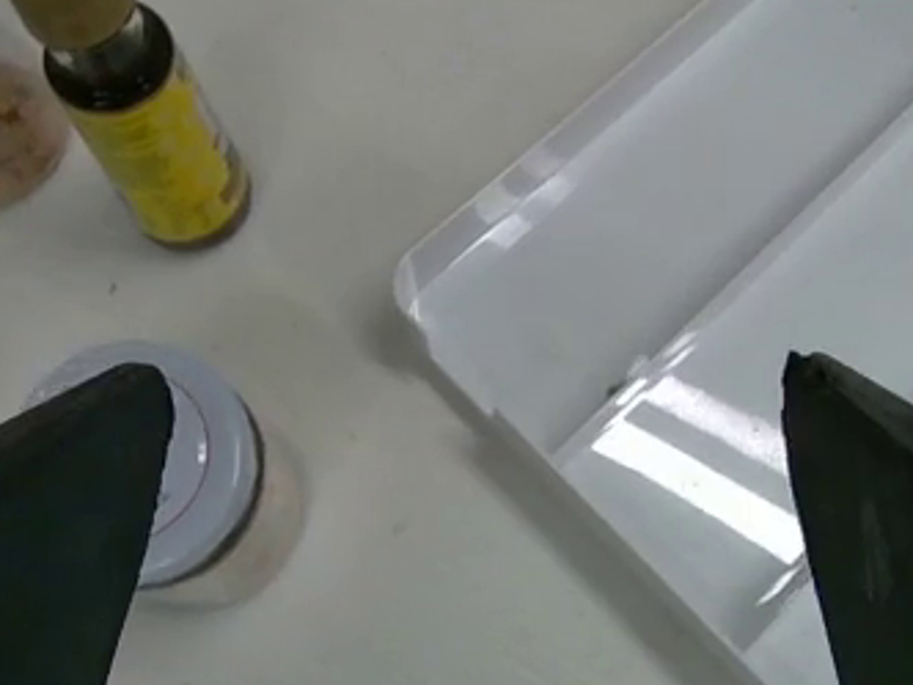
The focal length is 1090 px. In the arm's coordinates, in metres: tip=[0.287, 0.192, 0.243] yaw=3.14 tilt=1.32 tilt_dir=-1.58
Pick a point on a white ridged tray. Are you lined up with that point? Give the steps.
White ridged tray: pixel (895, 158)
Where the gripper would land if it went straight down: (481, 596)
Error right in the image ≈ 0.155 m
Error up in the image ≈ 0.156 m
Image right, in the arm's axes = (cos(yaw), sin(yaw)) = (cos(3.14), sin(3.14)) = (-1.000, 0.002)
Image up, in the arm's axes = (-sin(yaw), cos(yaw)) = (-0.002, -1.000)
Move = error right * image right + error up * image up = 0.155 * (-1.000, 0.002) + 0.156 * (-0.002, -1.000) = (-0.155, -0.156) m
Target = tip + move = (0.287, 0.192) + (-0.155, -0.156) = (0.132, 0.036) m
Distance to move = sqrt((-0.155)^2 + (-0.156)^2) = 0.220 m
Lined up (within 0.02 m)? 0.220 >= 0.02, so no
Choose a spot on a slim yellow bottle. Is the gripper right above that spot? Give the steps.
Slim yellow bottle: pixel (125, 83)
Where the gripper would land if it went straight down: (481, 596)
Error right in the image ≈ -0.097 m
Error up in the image ≈ 0.120 m
Image right, in the arm's axes = (cos(yaw), sin(yaw)) = (cos(3.14), sin(3.14)) = (-1.000, 0.002)
Image up, in the arm's axes = (-sin(yaw), cos(yaw)) = (-0.002, -1.000)
Move = error right * image right + error up * image up = -0.097 * (-1.000, 0.002) + 0.120 * (-0.002, -1.000) = (0.097, -0.120) m
Target = tip + move = (0.287, 0.192) + (0.097, -0.120) = (0.384, 0.072) m
Distance to move = sqrt(0.097^2 + (-0.120)^2) = 0.154 m
Lined up (within 0.02 m)? 0.154 >= 0.02, so no
